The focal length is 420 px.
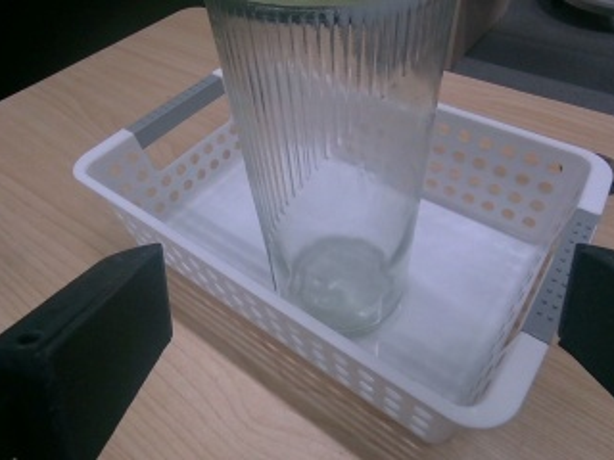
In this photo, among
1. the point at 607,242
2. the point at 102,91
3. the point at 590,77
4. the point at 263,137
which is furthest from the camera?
the point at 590,77

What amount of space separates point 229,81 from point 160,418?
0.18 m

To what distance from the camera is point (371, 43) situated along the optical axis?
0.12 meters

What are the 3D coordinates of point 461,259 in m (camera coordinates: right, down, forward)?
(0.102, 0.020, 0.271)

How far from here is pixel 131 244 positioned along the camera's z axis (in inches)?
12.21

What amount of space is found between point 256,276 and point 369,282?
100mm

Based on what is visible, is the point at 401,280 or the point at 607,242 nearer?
the point at 401,280

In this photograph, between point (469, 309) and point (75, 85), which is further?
point (75, 85)

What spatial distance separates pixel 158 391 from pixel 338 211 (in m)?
0.15

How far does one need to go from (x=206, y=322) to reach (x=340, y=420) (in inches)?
3.98

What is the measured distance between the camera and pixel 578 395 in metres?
0.21

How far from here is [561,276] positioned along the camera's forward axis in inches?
6.83

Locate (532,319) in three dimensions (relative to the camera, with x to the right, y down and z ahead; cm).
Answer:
(9.0, 3.6, 16.2)

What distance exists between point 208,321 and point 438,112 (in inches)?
7.74

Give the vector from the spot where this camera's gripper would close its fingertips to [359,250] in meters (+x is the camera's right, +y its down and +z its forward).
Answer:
(0.009, 0.003, 0.074)

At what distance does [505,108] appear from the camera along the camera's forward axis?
376mm

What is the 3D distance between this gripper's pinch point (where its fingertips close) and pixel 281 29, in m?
0.07

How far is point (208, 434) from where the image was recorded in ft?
0.72

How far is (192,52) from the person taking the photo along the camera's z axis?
1.627ft

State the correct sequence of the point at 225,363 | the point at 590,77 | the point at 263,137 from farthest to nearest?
1. the point at 590,77
2. the point at 225,363
3. the point at 263,137

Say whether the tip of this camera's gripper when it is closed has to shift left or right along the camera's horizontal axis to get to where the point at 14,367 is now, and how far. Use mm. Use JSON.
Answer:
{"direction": "left", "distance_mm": 53}

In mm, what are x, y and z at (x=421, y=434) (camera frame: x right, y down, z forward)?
(55, 99, 198)

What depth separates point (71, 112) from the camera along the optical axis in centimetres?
43.7

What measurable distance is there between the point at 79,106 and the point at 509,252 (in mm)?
433

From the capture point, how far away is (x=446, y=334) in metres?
0.24

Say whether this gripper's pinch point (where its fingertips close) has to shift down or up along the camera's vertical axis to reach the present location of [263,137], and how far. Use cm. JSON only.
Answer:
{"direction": "up", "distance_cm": 4.0}

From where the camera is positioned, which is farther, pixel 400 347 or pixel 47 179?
pixel 47 179
